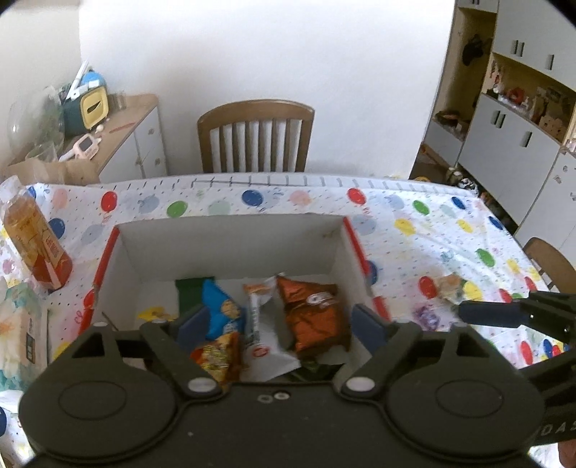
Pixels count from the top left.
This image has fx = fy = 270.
### What's the distance from my viewpoint to the wooden chair seen at (261,137)? (in cm) Just the number.
98.2

### what is distance of the brown Oreo bag seen at (313,306) to the camera
(in cm) Just the number.
27.7

### How much distance separates the camera from the yellow-red pack seen at (216,356)? (in cm) Just the number.
21.9

### What's the distance to the cluttered sideboard seen at (119,144) from the camera position? (in cm) Just the number.
61.3

### How far is it from the blue cookie pack seen at (221,310) over to the yellow-red pack seen at (216,356)? (in cm) Just the number.
6.9

### Say how far the white wrapper seen at (268,346) is from the cluttered sideboard seen at (119,144). (in cm) Just the number.
69.0

### Quick one: depth of the blue cookie pack seen at (221,310)? (in cm) Just the number.
28.1

### How far back from the lens is the white wrapper seen at (268,346)? (in cm) Just the number.
24.6

